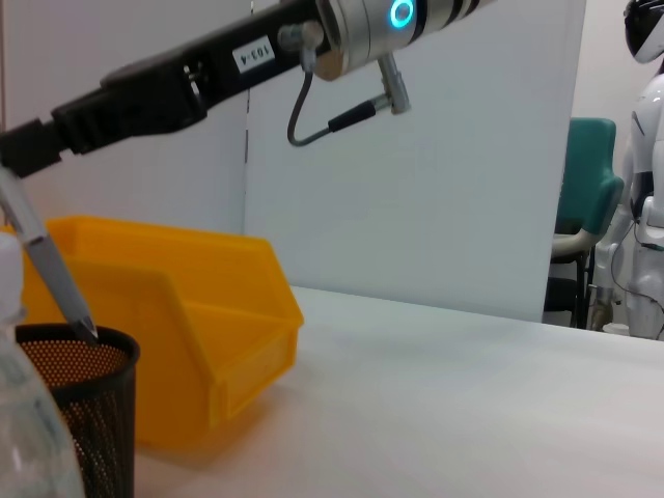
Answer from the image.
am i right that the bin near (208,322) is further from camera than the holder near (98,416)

Yep

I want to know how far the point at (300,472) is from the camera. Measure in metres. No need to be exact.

Somewhere near 0.39 m.

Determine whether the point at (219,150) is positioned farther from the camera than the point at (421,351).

Yep

